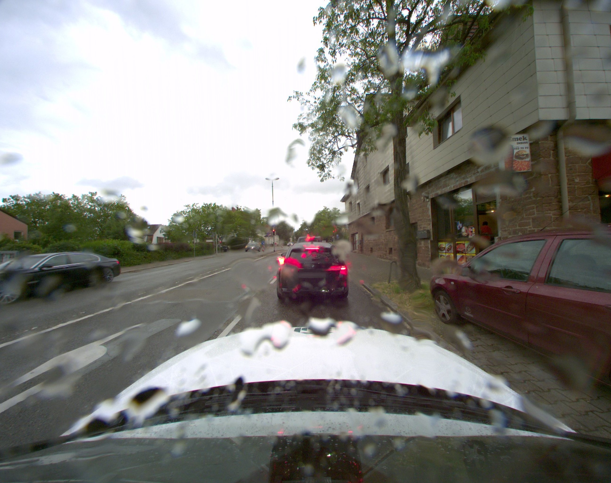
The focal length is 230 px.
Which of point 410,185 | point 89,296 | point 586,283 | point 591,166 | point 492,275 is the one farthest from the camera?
point 410,185

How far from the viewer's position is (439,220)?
9.61 m

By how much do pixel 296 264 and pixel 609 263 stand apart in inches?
181

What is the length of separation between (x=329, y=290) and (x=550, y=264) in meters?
3.78

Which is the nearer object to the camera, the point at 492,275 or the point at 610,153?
the point at 492,275

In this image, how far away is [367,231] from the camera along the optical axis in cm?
1922

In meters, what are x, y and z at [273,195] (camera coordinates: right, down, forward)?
(-5.17, -6.29, 32.51)

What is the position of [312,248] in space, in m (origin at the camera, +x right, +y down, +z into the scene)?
(0.07, 0.19, 5.44)

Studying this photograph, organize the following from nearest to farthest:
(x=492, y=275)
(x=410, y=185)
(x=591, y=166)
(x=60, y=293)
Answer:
1. (x=492, y=275)
2. (x=591, y=166)
3. (x=60, y=293)
4. (x=410, y=185)

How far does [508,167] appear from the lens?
5.42 m

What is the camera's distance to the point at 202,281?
29.5ft

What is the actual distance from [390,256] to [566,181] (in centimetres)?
919

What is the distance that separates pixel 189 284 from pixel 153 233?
66.8 m

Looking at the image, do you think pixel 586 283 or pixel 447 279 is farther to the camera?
pixel 447 279

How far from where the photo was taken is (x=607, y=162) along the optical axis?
499 centimetres

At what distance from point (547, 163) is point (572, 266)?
461 centimetres

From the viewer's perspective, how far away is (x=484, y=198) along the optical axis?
23.6ft

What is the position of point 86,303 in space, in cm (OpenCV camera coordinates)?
(-601, 168, 616)

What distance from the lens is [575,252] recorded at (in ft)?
7.30

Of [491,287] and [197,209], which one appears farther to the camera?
[197,209]

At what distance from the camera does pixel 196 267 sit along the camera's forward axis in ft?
51.1

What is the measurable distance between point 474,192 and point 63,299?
1326 centimetres

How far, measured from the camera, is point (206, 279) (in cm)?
940
